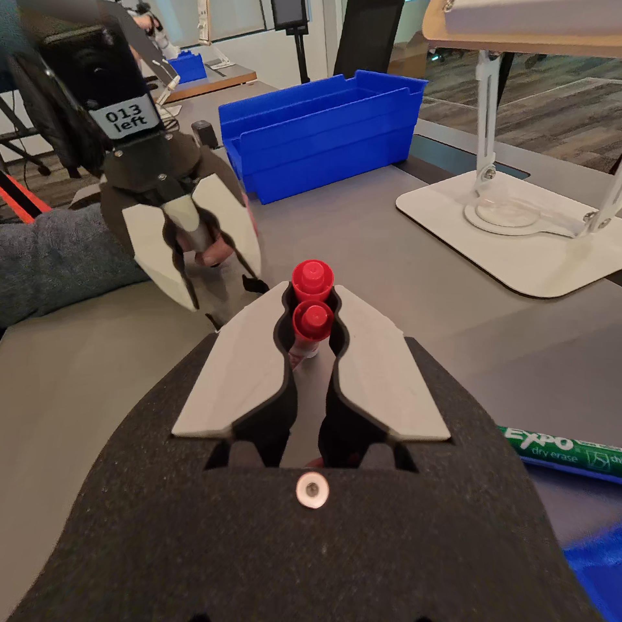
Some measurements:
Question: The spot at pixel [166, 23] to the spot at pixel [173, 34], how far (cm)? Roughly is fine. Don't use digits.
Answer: Twelve centimetres.

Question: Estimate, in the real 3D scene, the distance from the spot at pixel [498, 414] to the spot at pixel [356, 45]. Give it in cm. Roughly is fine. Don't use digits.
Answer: One hundred fifty-one centimetres.

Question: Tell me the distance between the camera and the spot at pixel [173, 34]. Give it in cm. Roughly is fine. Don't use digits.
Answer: Three hundred fifty-seven centimetres.

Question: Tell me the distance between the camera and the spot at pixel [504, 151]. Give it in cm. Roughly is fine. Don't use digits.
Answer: Forty-two centimetres.

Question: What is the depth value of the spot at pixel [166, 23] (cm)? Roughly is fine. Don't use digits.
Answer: Three hundred forty-seven centimetres.

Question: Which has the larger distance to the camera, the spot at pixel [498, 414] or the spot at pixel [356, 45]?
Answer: The spot at pixel [356, 45].

